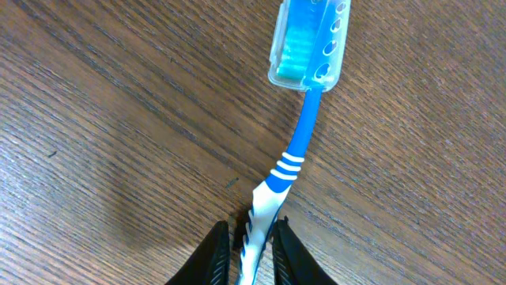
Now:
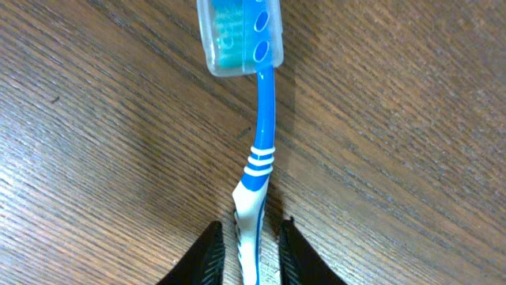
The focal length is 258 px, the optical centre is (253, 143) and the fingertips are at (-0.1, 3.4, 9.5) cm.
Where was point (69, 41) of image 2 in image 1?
[70, 101]
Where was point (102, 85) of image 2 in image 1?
[98, 140]
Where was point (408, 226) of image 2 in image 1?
[392, 269]
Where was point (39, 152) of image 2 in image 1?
[32, 204]
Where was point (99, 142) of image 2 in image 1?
[92, 193]
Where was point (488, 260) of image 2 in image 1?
out of view
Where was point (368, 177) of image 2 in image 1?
[351, 223]
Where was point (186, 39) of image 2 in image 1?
[178, 97]
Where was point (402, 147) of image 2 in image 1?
[382, 193]
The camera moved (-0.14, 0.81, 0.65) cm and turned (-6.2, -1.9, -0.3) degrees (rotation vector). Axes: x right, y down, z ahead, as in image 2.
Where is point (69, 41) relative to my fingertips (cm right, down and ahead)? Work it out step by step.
Match in image 1: (70, 101)
Lens distortion: small
Without the rotation = (70, 101) rotated by (6.2, 1.9, 0.3) degrees = (79, 72)
Shift in y = 72 - 41 = 31 px
Pixels from centre = 72 - 143 = -71 px
Depth = (focal length * move down - pixels from centre * move ahead) / shift = (258 * 0.81 - (-71) * 0.65) / 31 = (208.98 - (-46.15)) / 31 = 255.13 / 31 = 8.2 cm
Right of the camera = (x - centre x) * depth / focal length = (69 - 253) * 8.2 / 258 = -5.8 cm
Down from the camera = (y - centre y) * depth / focal length = (41 - 143) * 8.2 / 258 = -3.2 cm
Offset = (right, down, depth) - fingertips = (-5.8, -3.2, 8.2) - (-0.1, 3.4, 9.5) = (-5.7, -6.6, -1.3) cm
Between the fingers? no
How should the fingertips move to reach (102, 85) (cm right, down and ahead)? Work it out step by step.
Match in image 1: (98, 140)
Lens distortion: small
Without the rotation = (98, 140) rotated by (6.2, 1.9, 0.3) degrees = (108, 111)
Shift in y = 111 - 85 = 26 px
Pixels from centre = 111 - 143 = -32 px
Depth = (focal length * move down - pixels from centre * move ahead) / shift = (258 * 0.81 - (-32) * 0.65) / 26 = (208.98 - (-20.8)) / 26 = 229.78 / 26 = 8.8 cm
Right of the camera = (x - centre x) * depth / focal length = (102 - 253) * 8.8 / 258 = -5.2 cm
Down from the camera = (y - centre y) * depth / focal length = (85 - 143) * 8.8 / 258 = -2.0 cm
Offset = (right, down, depth) - fingertips = (-5.2, -2.0, 8.8) - (-0.1, 3.4, 9.5) = (-5.1, -5.4, -0.7) cm
Between the fingers? no
